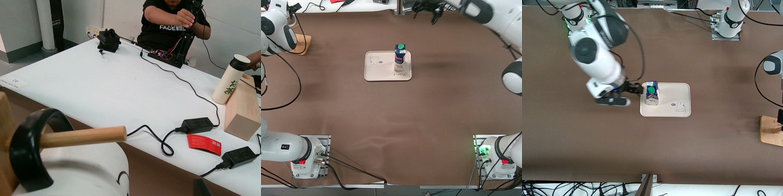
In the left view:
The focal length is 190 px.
Q1. I'm teleoperating. How do I nudge the gripper in its own frame to get to the cup seen at column 68, row 178 in metres?
A1. left: 0.043, then up: 0.024, then back: 0.042

